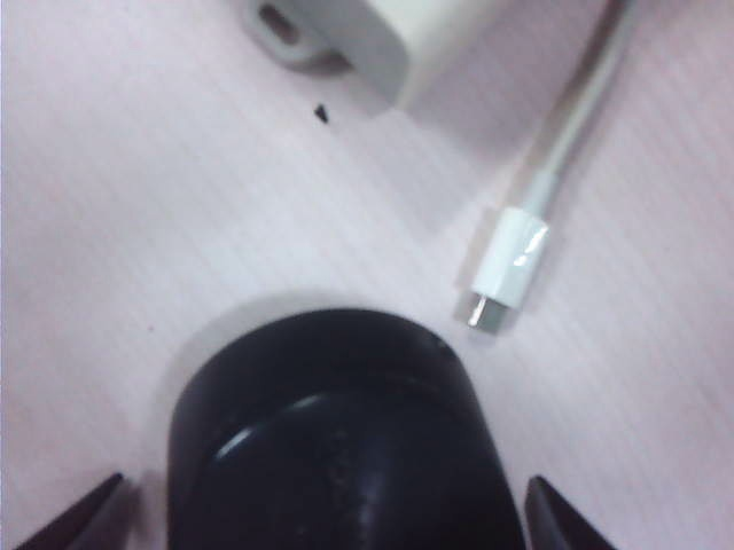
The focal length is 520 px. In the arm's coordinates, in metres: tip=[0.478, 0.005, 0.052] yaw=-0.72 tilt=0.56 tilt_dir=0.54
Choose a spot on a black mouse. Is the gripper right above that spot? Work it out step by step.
Black mouse: at (333, 430)
Going straight down, the gripper lands at: (325, 484)
Offset right in the picture ≈ 0.000 m
Offset up in the picture ≈ 0.014 m
Picture right, in the arm's axes = (cos(yaw), sin(yaw)) = (cos(-0.72), sin(-0.72)) = (0.752, -0.659)
Picture up, in the arm's axes = (-sin(yaw), cos(yaw)) = (0.659, 0.752)
Move = offset right × picture right + offset up × picture up = 0.000 × (0.752, -0.659) + 0.014 × (0.659, 0.752) = (0.009, 0.011) m
Target = tip + move = (0.478, 0.005) + (0.009, 0.011) = (0.487, 0.016) m
Length of the move = √(0.009² + 0.011²) = 0.014 m
Lined up (within 0.02 m)? 0.014 < 0.02, so yes
